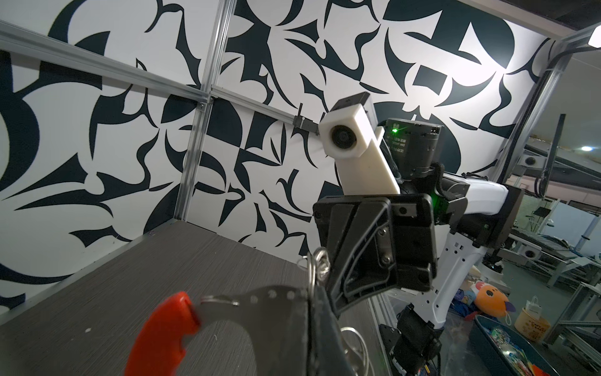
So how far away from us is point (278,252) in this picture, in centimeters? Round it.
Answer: 82 cm
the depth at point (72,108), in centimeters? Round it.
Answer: 37 cm
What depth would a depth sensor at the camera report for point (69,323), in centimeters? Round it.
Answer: 36 cm
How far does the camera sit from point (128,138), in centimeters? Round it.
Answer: 50 cm
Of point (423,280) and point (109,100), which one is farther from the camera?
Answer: point (109,100)
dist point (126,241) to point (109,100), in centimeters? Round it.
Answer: 37 cm
